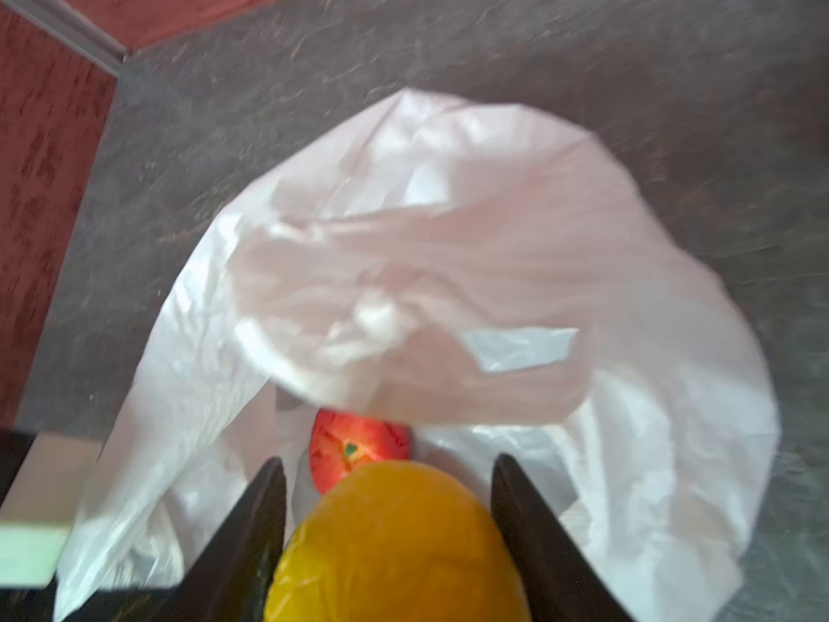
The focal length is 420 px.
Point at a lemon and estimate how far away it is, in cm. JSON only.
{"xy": [396, 553], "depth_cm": 6.7}
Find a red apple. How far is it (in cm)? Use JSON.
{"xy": [350, 439], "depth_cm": 26.9}
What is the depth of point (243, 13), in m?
0.579
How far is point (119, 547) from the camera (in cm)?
13.8
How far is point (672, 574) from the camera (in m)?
0.156
